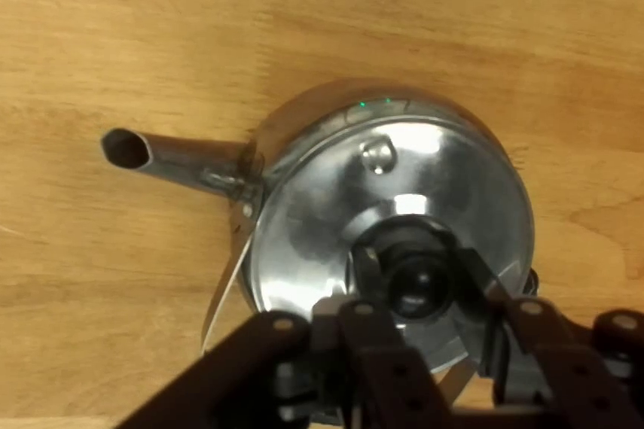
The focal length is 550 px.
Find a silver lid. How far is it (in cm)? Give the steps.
Position in the image: (402, 159)
Edge pixels: (256, 218), (523, 186)
Size in the image = √((523 - 256)² + (218 - 186)²) = 269 px
Actual size ≈ 8.6 cm
Depth = focal length × actual size / size in the image = 550 × 8.6 / 269 = 17.6 cm
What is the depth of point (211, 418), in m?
0.09
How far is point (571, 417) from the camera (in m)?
0.09
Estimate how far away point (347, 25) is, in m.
0.23
